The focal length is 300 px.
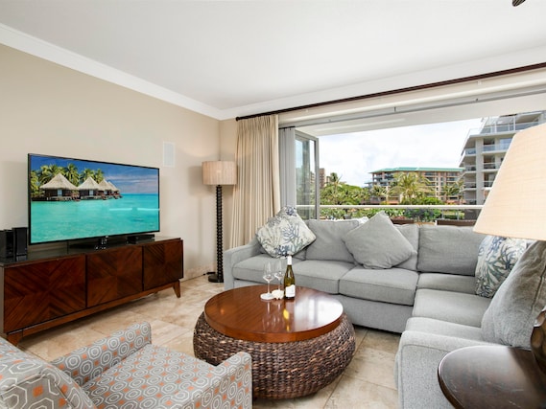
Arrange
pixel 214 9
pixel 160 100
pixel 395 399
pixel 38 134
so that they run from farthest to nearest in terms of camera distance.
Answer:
pixel 160 100 → pixel 38 134 → pixel 214 9 → pixel 395 399

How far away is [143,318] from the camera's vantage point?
297 centimetres

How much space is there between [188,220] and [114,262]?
1.53m

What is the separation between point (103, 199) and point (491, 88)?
4.21 m

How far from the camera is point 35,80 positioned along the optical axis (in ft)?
8.99

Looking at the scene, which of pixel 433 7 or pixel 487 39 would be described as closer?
pixel 433 7

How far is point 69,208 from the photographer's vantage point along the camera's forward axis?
2.77 m

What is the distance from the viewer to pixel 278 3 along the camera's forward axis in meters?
2.27

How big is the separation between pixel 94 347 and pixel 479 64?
414 cm

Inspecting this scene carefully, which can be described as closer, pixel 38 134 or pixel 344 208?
pixel 38 134

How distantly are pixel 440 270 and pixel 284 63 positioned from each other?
2.58 metres

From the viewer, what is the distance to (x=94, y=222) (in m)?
2.96

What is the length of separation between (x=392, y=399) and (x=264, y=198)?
313cm

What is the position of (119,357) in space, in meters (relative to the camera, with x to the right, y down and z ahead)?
(-0.69, 0.69, 1.35)

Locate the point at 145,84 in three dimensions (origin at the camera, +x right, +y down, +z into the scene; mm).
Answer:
(-1575, -1480, 3707)

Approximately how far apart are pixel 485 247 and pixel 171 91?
3.90 meters

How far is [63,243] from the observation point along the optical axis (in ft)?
9.56

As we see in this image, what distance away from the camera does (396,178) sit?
506 centimetres

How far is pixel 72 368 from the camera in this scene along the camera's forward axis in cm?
117

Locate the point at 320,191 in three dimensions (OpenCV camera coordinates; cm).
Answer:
(81, -23, 511)

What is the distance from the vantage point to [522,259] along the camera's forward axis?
1339 millimetres

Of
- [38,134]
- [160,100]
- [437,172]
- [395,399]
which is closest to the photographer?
[395,399]

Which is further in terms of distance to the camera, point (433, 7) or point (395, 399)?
point (433, 7)
